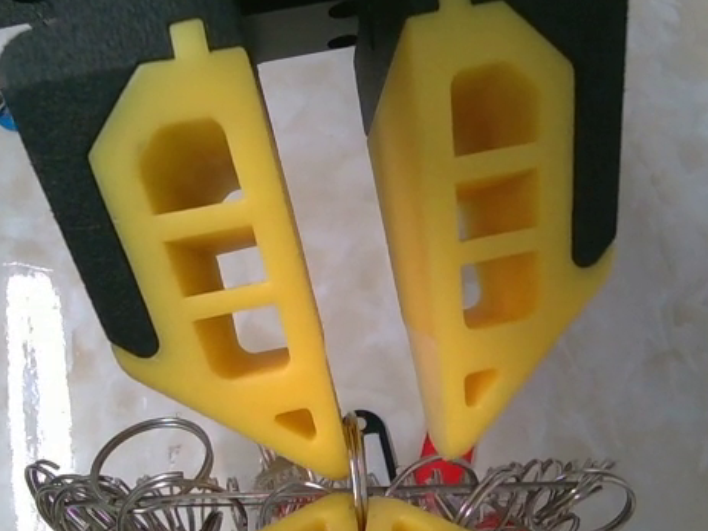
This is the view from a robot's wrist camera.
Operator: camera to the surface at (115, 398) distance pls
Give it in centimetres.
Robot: about 26.2 centimetres
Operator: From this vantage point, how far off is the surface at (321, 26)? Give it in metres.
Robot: about 0.112 metres
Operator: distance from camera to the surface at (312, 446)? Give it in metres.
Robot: about 0.085 metres
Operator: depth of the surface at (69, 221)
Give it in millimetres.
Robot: about 72 millimetres
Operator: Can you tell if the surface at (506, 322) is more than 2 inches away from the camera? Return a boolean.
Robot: true
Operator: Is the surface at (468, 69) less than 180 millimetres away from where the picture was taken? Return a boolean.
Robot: true
